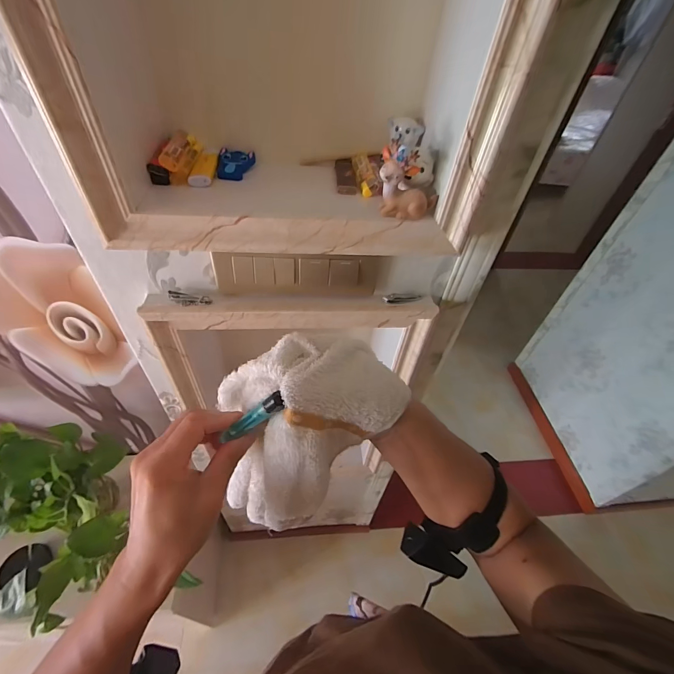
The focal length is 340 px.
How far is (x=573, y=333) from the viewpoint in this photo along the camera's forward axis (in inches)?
54.88

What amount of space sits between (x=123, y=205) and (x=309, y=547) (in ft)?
3.991

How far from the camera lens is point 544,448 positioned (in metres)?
1.578

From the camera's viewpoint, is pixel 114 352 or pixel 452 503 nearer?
pixel 452 503

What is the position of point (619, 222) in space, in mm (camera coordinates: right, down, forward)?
(977, -397, 1186)

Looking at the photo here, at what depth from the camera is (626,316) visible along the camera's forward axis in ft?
3.919

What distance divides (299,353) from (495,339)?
192.6cm

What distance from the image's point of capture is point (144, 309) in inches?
16.27

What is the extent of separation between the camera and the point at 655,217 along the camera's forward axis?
42.47 inches

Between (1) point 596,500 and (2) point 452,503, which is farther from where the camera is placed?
(1) point 596,500

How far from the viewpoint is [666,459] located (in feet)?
3.436

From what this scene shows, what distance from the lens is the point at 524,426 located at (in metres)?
1.681

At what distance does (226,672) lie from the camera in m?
0.984

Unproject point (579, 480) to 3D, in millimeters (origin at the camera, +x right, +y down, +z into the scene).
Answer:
(958, 567, 1354)

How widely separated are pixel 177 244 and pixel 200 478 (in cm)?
22.7

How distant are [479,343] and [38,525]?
2006 mm

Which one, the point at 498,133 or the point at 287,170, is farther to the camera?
the point at 287,170

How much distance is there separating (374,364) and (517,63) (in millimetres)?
256

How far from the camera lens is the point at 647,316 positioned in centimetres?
113.0

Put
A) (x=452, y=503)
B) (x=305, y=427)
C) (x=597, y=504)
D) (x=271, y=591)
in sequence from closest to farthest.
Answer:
1. (x=305, y=427)
2. (x=452, y=503)
3. (x=271, y=591)
4. (x=597, y=504)

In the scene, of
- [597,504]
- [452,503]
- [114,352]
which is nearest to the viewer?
[452,503]

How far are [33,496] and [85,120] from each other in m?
0.764

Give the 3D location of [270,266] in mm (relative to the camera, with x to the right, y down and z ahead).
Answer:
(-80, -84, 409)
